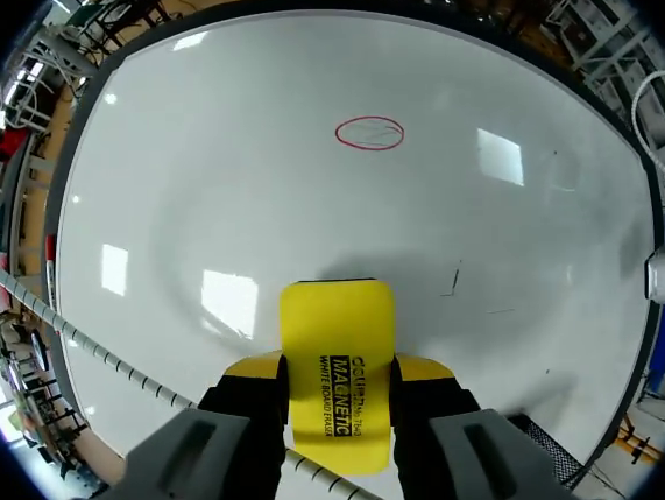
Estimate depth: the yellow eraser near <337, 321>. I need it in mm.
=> 93 millimeters
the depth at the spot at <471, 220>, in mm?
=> 141 millimeters
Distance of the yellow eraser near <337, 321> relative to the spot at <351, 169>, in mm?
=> 96 millimeters
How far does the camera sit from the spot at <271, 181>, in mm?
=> 151 millimeters
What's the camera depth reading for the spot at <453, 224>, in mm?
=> 142 millimeters
